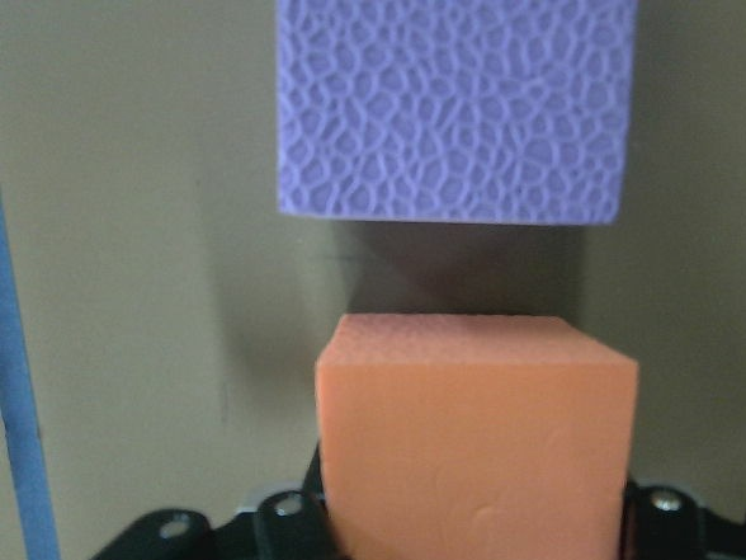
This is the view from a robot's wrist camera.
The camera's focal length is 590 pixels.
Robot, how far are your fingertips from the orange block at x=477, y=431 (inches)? Around 2.2 inches to the orange block at x=477, y=431.
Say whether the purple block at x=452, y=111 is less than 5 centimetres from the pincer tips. no
